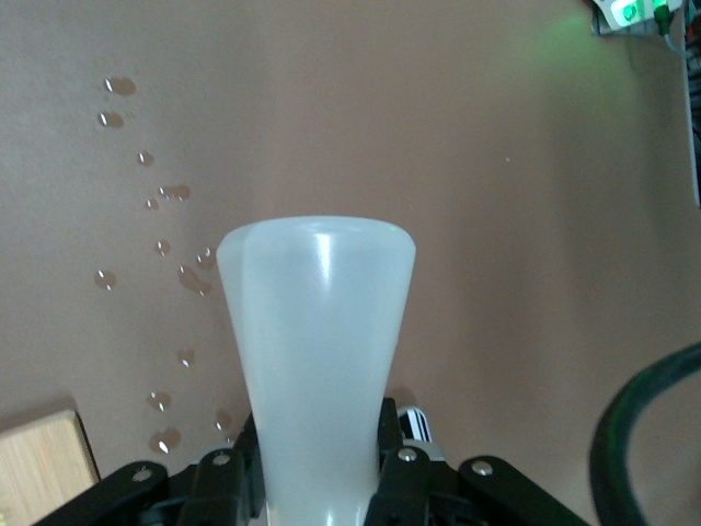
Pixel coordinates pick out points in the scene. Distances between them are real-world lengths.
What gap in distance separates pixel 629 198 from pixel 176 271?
562 mm

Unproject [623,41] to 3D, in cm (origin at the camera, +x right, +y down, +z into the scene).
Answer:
(35.0, -28.9, 54.3)

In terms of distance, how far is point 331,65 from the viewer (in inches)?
14.23

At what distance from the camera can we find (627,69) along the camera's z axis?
549 millimetres

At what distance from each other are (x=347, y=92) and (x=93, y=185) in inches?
8.43

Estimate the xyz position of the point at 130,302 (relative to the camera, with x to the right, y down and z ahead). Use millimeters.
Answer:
(-158, 27, 299)

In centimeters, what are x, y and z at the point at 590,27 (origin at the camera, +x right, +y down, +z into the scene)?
(29.1, -28.9, 51.3)

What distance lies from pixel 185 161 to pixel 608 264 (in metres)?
0.513

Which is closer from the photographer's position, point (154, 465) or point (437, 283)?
point (154, 465)

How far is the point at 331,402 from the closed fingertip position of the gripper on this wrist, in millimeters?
48

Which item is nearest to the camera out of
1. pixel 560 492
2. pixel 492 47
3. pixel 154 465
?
pixel 154 465

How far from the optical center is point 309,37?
352 mm

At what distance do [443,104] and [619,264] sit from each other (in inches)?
13.15

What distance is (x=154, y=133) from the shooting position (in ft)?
0.992

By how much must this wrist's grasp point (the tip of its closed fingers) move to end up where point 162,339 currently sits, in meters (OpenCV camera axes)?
(-0.129, -0.005, 0.145)

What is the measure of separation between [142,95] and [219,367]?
0.207 meters

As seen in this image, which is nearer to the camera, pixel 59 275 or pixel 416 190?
pixel 59 275

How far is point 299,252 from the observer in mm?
122

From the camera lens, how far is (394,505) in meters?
0.089

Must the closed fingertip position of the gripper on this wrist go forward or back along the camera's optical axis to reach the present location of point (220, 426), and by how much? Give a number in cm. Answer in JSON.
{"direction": "forward", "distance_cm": 16.6}

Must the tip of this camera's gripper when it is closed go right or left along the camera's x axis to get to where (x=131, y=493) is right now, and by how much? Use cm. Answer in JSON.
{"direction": "left", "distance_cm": 4.2}

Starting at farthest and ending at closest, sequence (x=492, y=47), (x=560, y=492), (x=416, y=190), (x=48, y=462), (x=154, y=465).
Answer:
(x=560, y=492) > (x=492, y=47) > (x=416, y=190) > (x=48, y=462) > (x=154, y=465)

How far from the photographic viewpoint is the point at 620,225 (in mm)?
550

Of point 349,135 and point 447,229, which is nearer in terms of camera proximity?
point 349,135

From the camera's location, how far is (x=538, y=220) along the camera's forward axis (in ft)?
1.582

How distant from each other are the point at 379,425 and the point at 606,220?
522mm

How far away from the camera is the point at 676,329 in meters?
0.618
